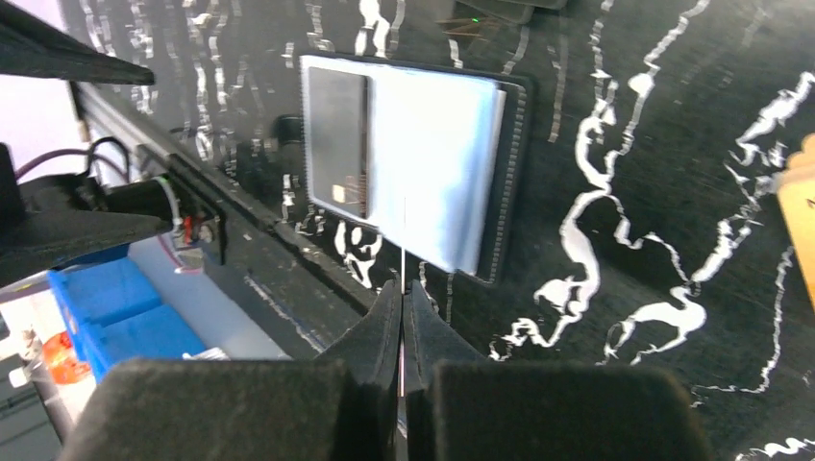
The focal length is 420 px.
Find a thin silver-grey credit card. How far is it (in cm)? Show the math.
Position in the image: (334, 96)
Edges: (336, 71), (336, 207)
Apparent size = 207 − 71 = 136 px
Physical size ≈ 8.4 cm
Depth = focal length × physical size ÷ apparent size = 420 × 8.4 ÷ 136 = 25.9 cm
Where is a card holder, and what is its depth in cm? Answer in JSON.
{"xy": [513, 84], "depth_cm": 17.9}
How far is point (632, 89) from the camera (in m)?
0.15
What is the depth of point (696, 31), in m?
0.14
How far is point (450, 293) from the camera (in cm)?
24.6
